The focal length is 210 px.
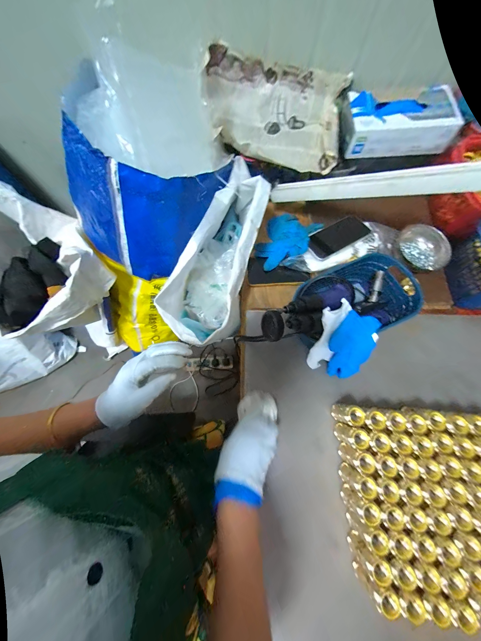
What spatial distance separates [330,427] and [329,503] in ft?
0.392

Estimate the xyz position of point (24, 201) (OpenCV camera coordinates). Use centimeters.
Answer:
(-50.7, -27.9, 48.6)

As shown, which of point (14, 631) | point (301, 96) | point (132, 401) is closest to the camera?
point (14, 631)

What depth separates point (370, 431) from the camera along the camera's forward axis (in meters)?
0.343

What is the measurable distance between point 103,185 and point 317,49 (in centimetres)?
51.9

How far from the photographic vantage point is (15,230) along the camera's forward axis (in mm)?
541

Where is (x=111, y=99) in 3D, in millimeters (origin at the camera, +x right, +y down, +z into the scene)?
(-183, -315, 295)

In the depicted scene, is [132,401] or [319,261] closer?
[132,401]

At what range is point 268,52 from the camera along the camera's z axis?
0.448 metres

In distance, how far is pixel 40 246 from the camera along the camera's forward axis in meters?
0.536

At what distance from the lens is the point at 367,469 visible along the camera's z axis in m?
0.315

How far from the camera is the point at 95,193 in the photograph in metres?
0.377

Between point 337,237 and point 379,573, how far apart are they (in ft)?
2.200

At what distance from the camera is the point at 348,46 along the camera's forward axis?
1.367ft

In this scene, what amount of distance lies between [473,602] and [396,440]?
7.73 inches

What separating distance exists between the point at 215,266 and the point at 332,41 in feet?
1.645

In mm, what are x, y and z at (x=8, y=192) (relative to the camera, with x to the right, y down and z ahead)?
(-524, -288, 467)

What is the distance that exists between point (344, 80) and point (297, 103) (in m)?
0.100

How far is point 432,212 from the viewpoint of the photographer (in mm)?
480

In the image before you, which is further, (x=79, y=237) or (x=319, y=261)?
(x=79, y=237)

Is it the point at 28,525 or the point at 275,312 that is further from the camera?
the point at 275,312

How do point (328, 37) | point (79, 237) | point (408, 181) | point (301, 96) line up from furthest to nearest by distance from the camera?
1. point (79, 237)
2. point (301, 96)
3. point (328, 37)
4. point (408, 181)

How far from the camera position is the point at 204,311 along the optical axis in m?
0.494
